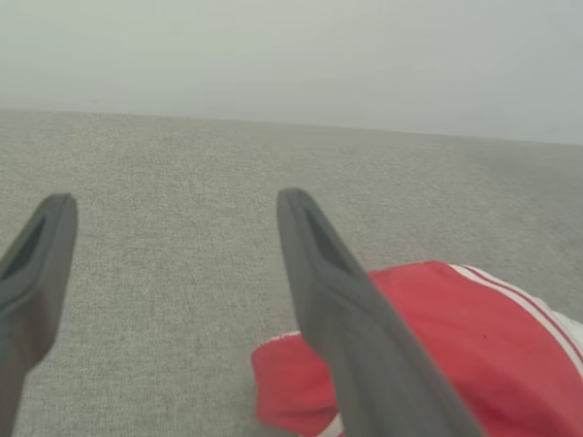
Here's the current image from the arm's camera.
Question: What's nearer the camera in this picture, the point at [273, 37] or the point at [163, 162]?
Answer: The point at [163, 162]

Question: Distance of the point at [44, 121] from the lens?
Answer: 38.6 cm

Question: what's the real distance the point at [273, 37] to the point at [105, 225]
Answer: 37.2 cm

